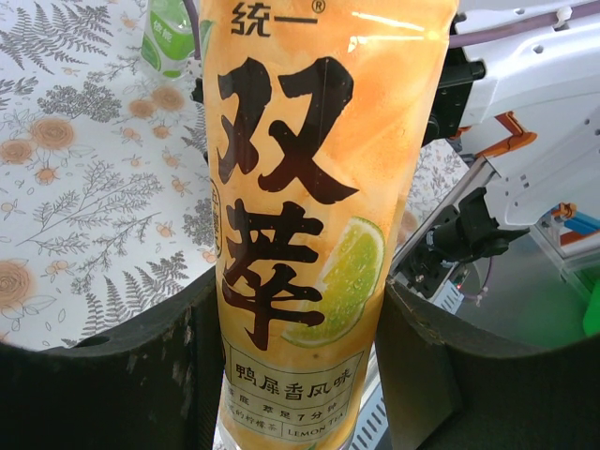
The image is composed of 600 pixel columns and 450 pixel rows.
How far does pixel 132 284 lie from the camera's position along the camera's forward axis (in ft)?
1.250

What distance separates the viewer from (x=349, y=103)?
7.3 centimetres

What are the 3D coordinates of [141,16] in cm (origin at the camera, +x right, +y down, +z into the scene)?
(-22.4, -30.2, 52.5)

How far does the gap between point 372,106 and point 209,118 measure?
0.039 m

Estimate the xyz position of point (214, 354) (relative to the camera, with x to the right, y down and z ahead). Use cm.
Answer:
(-2.6, 4.1, 11.5)

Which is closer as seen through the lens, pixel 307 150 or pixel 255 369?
pixel 307 150

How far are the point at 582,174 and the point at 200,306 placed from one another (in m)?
0.429

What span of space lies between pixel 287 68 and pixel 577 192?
451 millimetres

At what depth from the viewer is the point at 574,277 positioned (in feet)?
2.539

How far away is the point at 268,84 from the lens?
0.242 feet

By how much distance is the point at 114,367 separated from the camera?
0.189 ft

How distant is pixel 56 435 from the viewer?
50 millimetres

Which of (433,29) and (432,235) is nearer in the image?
(433,29)

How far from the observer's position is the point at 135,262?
15.37 inches

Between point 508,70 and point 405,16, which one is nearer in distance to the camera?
point 405,16

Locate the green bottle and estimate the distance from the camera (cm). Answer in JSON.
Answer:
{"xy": [169, 37], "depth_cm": 42.6}

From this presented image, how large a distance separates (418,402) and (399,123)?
60 mm

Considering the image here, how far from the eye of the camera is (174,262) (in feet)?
1.344
